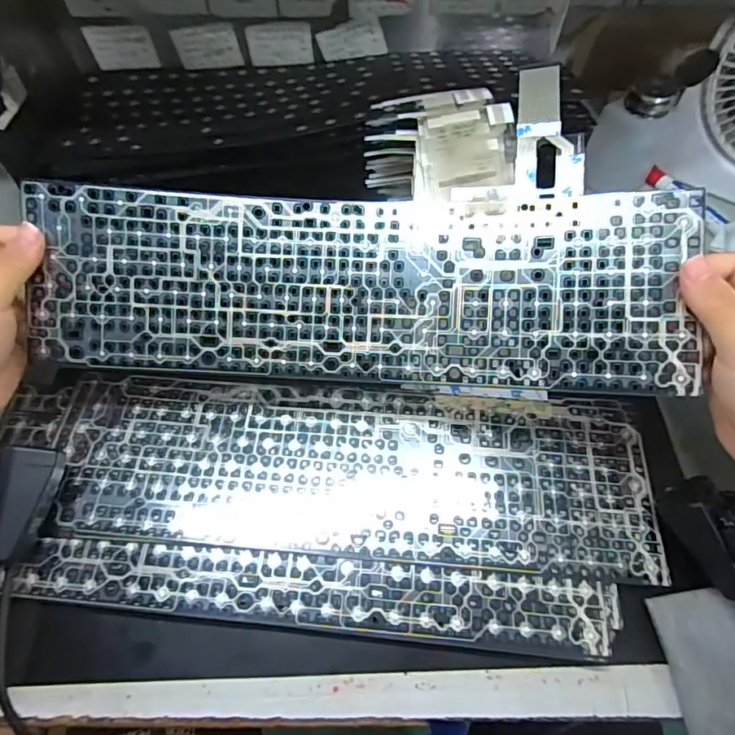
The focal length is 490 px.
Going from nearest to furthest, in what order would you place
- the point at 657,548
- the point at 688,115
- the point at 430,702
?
1. the point at 430,702
2. the point at 657,548
3. the point at 688,115

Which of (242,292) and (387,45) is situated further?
(387,45)

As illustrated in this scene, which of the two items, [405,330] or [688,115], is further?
[688,115]

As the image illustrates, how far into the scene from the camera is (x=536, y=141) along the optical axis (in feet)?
1.04

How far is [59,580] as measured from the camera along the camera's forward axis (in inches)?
12.39

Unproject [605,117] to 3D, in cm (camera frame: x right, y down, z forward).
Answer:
(23.1, -24.3, 47.5)

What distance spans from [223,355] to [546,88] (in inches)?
11.29

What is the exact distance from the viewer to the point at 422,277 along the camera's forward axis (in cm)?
32.7

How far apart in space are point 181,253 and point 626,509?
13.76 inches

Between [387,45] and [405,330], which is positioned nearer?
[405,330]

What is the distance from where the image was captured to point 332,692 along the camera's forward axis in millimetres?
291

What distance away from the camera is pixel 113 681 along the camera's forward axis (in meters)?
0.30

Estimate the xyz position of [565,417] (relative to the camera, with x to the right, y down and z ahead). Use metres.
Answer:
(0.147, 0.037, 0.363)

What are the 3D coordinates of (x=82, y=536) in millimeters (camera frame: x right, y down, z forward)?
(-191, 113, 327)

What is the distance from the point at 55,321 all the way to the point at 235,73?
31.3cm

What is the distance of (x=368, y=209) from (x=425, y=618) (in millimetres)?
267

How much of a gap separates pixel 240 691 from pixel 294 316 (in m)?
0.23

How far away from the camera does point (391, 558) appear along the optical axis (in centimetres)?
31.8

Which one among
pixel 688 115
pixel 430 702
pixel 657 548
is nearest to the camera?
pixel 430 702

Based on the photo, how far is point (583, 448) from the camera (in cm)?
35.2

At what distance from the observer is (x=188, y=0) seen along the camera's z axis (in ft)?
1.44

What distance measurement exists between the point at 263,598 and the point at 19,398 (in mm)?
247

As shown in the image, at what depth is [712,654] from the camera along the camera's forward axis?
11.57 inches
